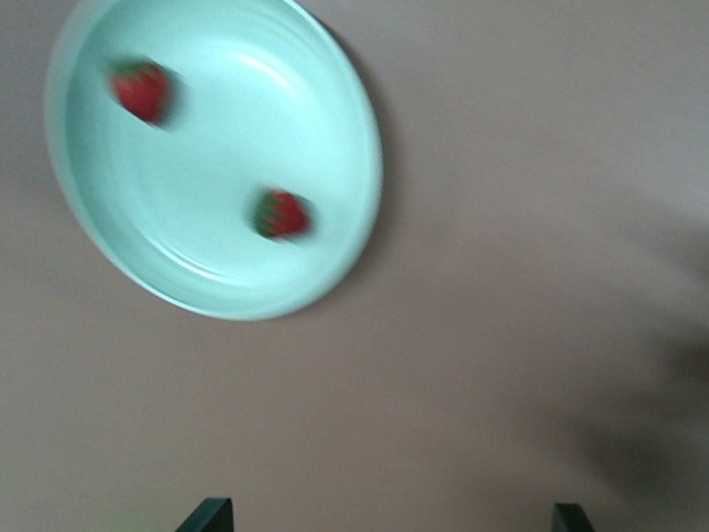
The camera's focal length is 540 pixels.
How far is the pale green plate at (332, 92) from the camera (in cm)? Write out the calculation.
Actual size: about 20.3 cm
Opposite edges: (50, 154), (381, 154)
Apparent size = 381 - 50 = 331 px
Distance = focal length * actual size / apparent size = 540 * 20.3 / 331 = 33.1 cm
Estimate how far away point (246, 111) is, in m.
0.325
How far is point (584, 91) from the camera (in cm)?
30.4
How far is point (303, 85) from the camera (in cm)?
31.5
